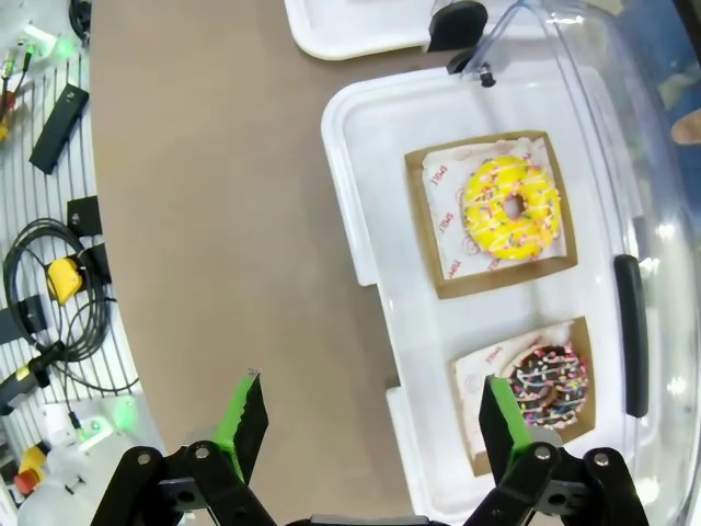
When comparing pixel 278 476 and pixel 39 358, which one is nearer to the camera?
pixel 278 476

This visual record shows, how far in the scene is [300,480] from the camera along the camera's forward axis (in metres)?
0.379

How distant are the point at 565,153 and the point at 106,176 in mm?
485

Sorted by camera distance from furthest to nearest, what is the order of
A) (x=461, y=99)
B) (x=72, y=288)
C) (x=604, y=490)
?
(x=72, y=288), (x=461, y=99), (x=604, y=490)

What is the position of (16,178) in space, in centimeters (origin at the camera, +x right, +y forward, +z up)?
(-60.7, 51.1, 16.7)

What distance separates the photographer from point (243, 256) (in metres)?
0.369

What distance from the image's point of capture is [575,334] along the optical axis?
0.349m

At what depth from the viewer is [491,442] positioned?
11.5 cm

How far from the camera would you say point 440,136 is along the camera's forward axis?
356 millimetres

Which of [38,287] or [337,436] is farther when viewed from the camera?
[38,287]

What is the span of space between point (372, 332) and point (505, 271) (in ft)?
0.452

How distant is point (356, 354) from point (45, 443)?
2.164ft

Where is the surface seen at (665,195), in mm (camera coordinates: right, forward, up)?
(340, 339, 84)

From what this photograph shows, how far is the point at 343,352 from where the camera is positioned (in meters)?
0.372

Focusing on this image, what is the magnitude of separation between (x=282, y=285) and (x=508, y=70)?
1.006 feet

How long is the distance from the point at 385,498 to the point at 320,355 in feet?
0.574

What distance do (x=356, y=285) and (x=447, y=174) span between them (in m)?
0.135

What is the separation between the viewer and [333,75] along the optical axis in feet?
1.177

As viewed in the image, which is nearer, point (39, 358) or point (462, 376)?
point (462, 376)

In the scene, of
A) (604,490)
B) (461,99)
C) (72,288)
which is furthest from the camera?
(72,288)

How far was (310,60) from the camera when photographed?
358mm

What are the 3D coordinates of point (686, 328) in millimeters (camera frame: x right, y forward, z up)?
(388, 350, -67)

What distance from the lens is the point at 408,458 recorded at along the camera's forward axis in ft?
1.168
